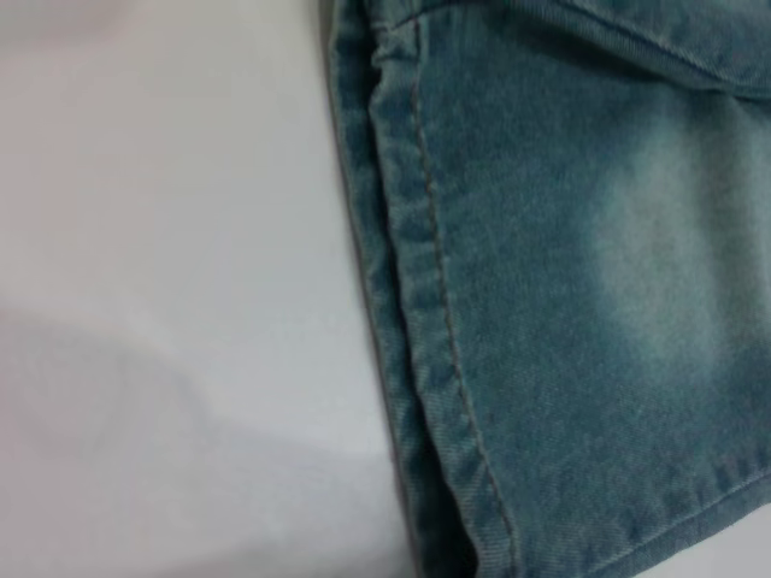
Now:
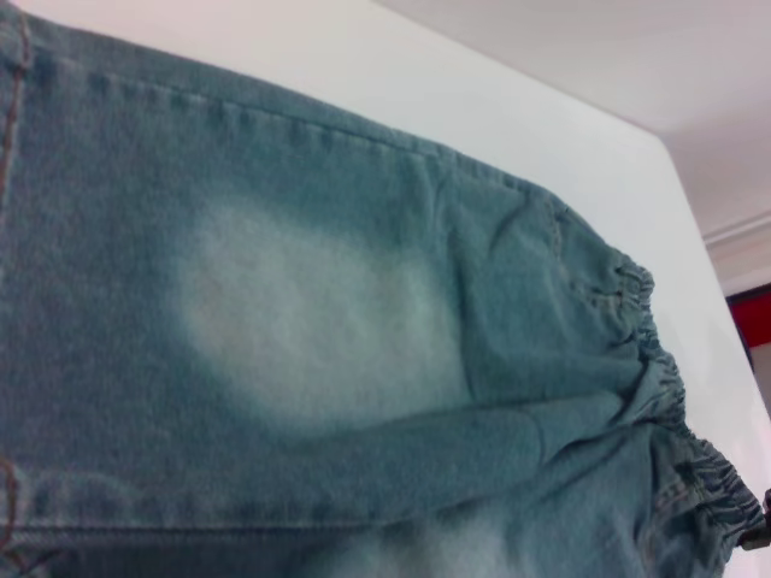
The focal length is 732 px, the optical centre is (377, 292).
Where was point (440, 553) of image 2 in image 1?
[739, 155]
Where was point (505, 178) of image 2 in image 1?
out of view
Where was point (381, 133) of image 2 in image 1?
out of view
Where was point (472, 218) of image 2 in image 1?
out of view
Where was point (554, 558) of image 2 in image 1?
out of view
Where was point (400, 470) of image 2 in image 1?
[750, 26]
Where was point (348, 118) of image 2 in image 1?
out of view
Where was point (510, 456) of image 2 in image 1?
out of view
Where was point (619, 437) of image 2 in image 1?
out of view
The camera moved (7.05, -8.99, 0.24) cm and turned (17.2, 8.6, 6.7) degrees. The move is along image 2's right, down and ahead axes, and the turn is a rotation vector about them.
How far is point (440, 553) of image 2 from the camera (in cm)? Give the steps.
In image 1: (739, 155)
Lens distortion: small
Corrected for the turn = (739, 155) rotated by (-17.2, -8.6, -6.7) degrees = (601, 346)
Parallax in y = 346 - 553 = -207 px
Pixels from centre = 346 - 292 = 54 px
Depth = (focal length * move down - pixels from centre * move ahead) / parallax = (732 * (-8.99) - 54 * 0.24) / (-207) = (-6580.68 - 12.96) / (-207) = -6593.64 / (-207) = 31.9 cm
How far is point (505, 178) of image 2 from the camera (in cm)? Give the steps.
In image 1: out of view, so can't triangulate
Estimated depth ~ 49.7 cm
